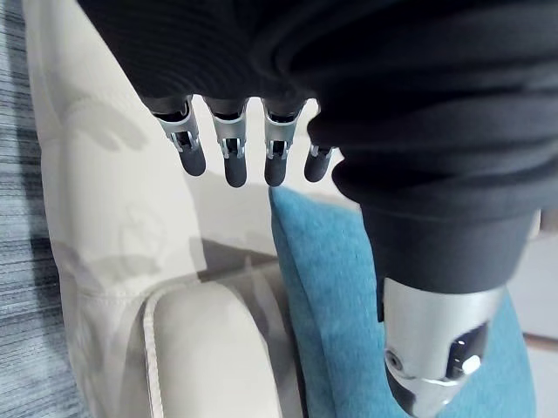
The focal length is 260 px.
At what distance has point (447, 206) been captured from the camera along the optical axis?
0.176 feet

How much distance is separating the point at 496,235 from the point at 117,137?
301 mm

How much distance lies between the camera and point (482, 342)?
0.069 meters

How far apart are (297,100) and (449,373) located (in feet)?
0.299

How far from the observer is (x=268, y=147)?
158 millimetres

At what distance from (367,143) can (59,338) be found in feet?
1.985

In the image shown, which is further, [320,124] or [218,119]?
[218,119]

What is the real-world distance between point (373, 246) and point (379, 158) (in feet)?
0.085

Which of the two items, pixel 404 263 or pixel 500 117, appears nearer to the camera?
pixel 500 117

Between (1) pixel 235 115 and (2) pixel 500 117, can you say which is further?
(1) pixel 235 115

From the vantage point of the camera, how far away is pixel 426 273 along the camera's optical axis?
0.208 feet

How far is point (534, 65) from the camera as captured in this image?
4.2 cm

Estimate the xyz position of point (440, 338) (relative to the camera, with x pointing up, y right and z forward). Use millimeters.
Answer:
(-32, 40, 69)

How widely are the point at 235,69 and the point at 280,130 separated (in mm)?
67

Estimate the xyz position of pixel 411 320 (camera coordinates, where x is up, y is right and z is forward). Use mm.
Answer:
(-28, 34, 72)

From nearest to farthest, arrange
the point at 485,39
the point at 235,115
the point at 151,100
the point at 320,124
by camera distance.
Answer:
the point at 485,39, the point at 320,124, the point at 151,100, the point at 235,115

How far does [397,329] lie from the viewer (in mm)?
76

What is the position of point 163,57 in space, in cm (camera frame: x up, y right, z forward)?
(4.1, -3.2, 6.8)

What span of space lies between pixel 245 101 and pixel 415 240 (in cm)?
9.7

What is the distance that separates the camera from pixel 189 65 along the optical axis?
0.071 meters

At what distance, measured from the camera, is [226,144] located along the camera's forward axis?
159 millimetres

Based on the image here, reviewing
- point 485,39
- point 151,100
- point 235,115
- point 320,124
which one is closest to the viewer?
point 485,39

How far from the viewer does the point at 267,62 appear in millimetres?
63
